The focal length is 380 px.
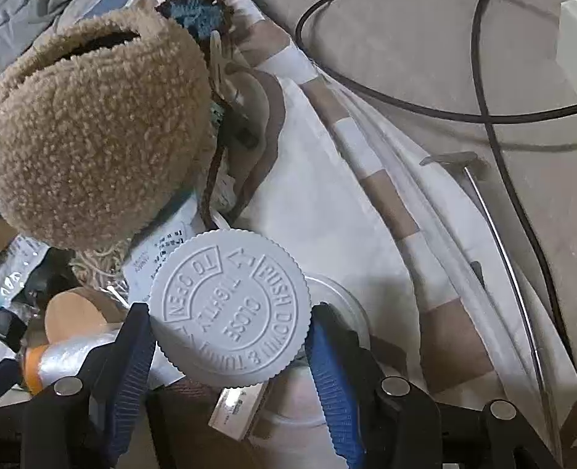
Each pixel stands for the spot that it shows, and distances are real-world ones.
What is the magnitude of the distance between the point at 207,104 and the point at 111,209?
71 mm

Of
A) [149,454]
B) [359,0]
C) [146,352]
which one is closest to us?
[146,352]

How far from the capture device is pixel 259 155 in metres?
0.20

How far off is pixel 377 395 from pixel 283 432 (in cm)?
9.7

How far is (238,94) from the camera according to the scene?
0.21 metres

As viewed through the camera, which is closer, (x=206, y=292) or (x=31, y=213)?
(x=206, y=292)

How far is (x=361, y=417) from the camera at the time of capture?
74 mm

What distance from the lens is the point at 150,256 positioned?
0.19 m

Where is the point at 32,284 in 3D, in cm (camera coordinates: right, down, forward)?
(-17.6, 3.8, 22.2)

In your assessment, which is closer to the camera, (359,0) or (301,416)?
(301,416)

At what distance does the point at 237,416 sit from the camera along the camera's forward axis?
0.524ft

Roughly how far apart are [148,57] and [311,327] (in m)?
0.14

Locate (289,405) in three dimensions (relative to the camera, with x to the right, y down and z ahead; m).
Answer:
(0.003, 0.076, 0.160)

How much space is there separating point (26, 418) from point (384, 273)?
0.14m

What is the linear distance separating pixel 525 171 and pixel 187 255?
160mm

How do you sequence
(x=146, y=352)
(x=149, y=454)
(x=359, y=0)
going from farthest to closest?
(x=359, y=0) > (x=149, y=454) > (x=146, y=352)

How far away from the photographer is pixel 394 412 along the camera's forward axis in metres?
0.07

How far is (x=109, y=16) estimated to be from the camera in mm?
182

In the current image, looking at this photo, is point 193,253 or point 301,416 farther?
point 301,416

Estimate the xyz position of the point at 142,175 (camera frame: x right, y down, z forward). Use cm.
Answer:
(-6.8, -2.7, 16.8)

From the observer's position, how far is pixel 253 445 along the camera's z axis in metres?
0.16

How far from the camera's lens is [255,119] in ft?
0.67

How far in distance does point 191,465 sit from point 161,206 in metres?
0.13
